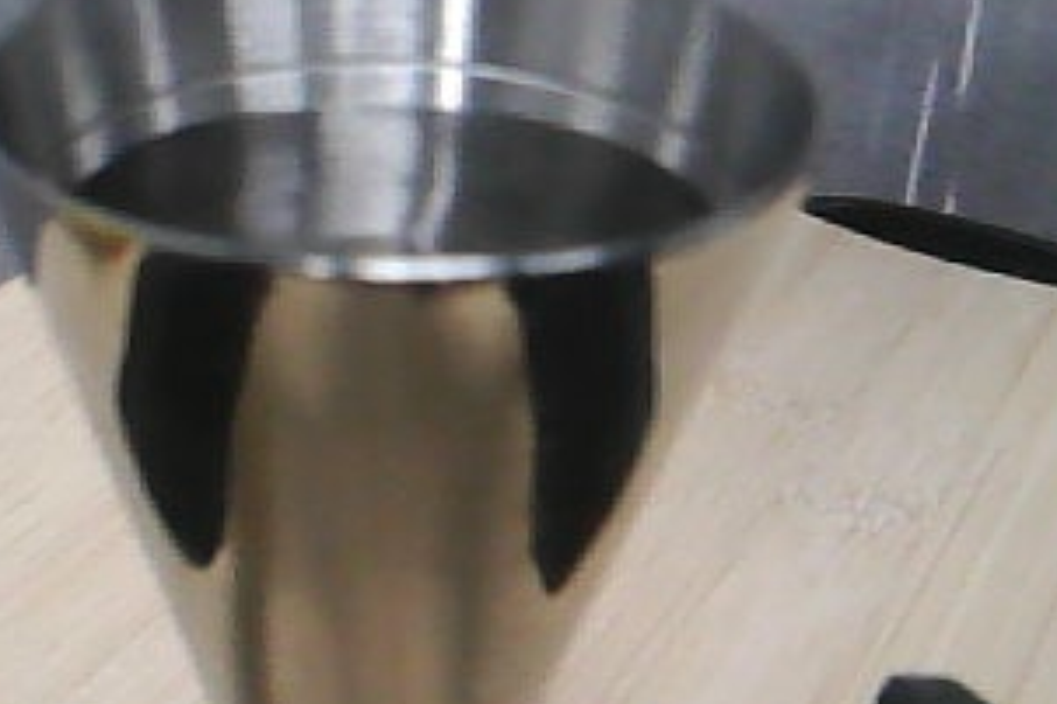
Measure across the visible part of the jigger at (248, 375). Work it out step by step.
Real size ≈ 3.6 cm
Edge pixels: (31, 275), (613, 544)
Apparent size = sqrt((613 - 31)^2 + (544 - 275)^2) = 641 px
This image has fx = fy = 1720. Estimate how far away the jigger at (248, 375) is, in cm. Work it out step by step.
Distance from the camera = focal length * real size / apparent size = 1720 * 3.6 / 641 = 9.7 cm
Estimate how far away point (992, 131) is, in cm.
41.4
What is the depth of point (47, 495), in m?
0.253
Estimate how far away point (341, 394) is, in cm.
8.4
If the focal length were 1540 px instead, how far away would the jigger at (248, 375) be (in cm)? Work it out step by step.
Distance from the camera = focal length * real size / apparent size = 1540 * 3.6 / 641 = 8.6 cm
